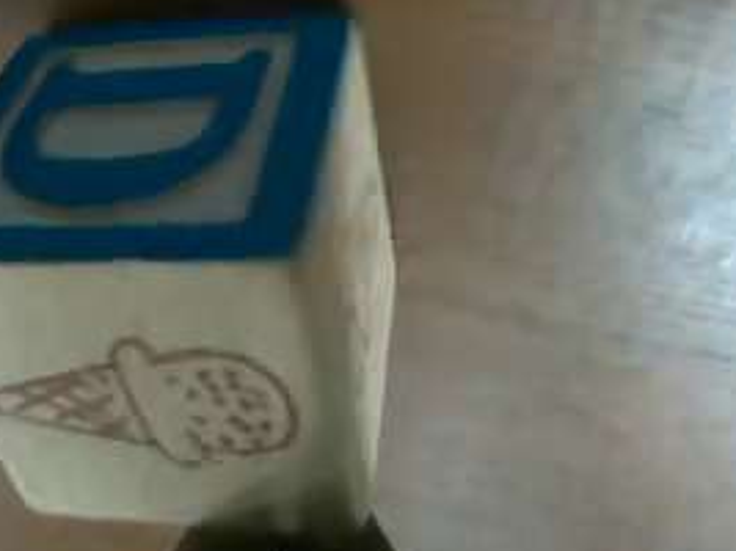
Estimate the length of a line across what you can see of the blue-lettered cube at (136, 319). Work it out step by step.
True span ≈ 4.1 cm
Edges: (125, 27), (145, 519)
Span in the image = √((145 - 125)² + (519 - 27)²) = 492 px
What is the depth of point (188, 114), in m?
0.065
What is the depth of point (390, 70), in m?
0.076
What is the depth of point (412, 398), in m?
0.104
